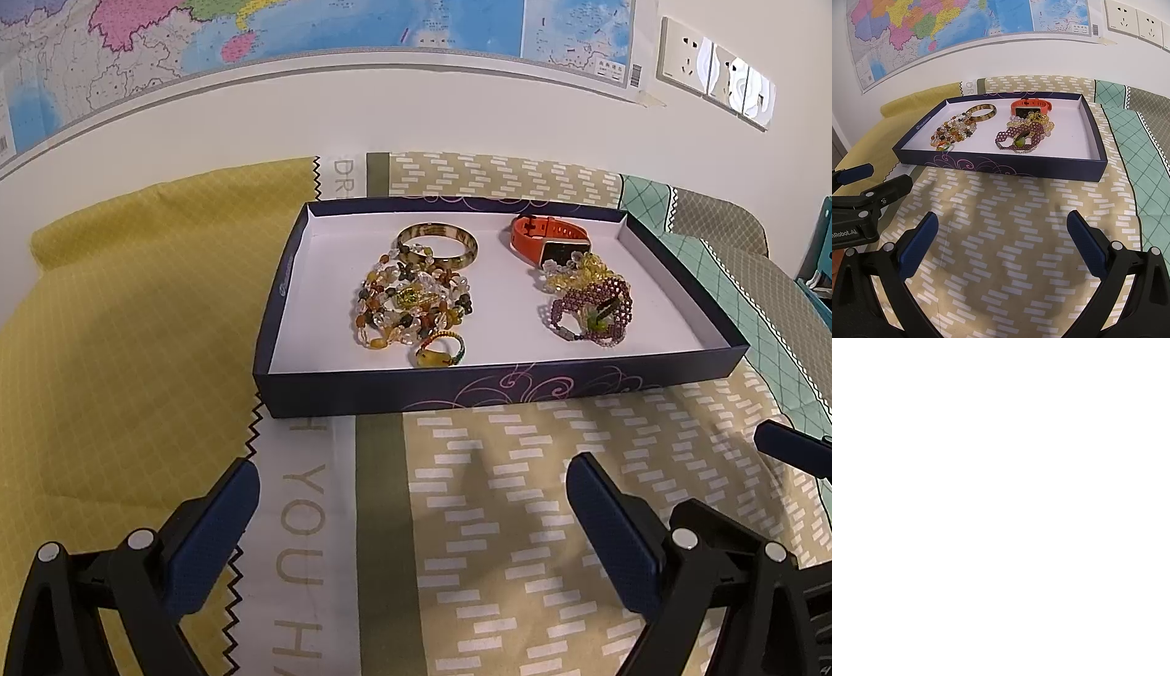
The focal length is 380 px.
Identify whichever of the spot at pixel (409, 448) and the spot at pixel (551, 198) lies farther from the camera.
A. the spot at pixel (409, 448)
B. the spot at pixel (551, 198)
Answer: B. the spot at pixel (551, 198)
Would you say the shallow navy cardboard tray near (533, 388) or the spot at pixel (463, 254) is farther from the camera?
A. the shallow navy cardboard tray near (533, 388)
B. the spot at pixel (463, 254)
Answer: B. the spot at pixel (463, 254)
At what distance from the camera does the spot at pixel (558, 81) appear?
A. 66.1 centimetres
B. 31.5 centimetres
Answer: B. 31.5 centimetres
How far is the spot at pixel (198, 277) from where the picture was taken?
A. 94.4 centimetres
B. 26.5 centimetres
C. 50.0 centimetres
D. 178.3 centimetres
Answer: B. 26.5 centimetres
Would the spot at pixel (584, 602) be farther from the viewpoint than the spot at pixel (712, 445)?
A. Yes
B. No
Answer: B. No
